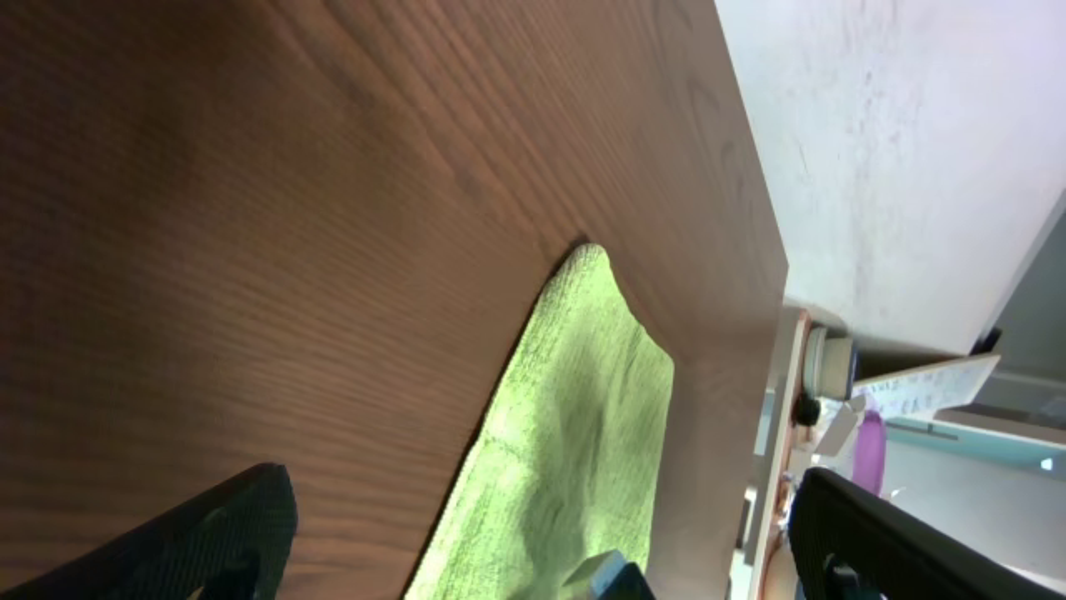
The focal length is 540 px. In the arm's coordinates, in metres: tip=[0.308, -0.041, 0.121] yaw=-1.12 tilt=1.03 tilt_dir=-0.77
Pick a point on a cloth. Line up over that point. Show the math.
Cloth: at (553, 494)
Spot straight below the gripper: (171, 369)
Error right in the image ≈ 0.233 m
Error up in the image ≈ -0.146 m
Image right, in the arm's axes = (cos(yaw), sin(yaw)) = (cos(-1.12), sin(-1.12)) = (0.436, -0.900)
Image up, in the arm's axes = (-sin(yaw), cos(yaw)) = (0.900, 0.436)
Move = error right × image right + error up × image up = 0.233 × (0.436, -0.900) + (-0.146) × (0.900, 0.436) = (-0.030, -0.273) m
New position = tip + move = (0.308, -0.041) + (-0.030, -0.273) = (0.278, -0.314) m
Distance to move = √((-0.030)² + (-0.273)²) = 0.275 m
Lined up before moving (within 0.02 m)? 0.275 ≥ 0.02, so no
